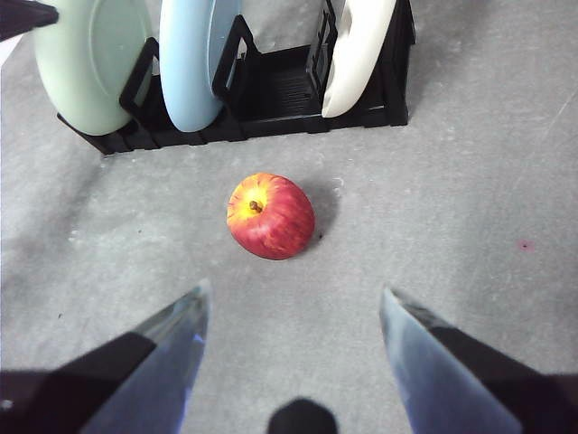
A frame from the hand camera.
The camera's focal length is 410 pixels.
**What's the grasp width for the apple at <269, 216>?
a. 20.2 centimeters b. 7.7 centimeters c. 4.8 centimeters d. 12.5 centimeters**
b.

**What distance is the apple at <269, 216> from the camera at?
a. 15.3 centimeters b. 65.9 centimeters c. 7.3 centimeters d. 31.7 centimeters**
d.

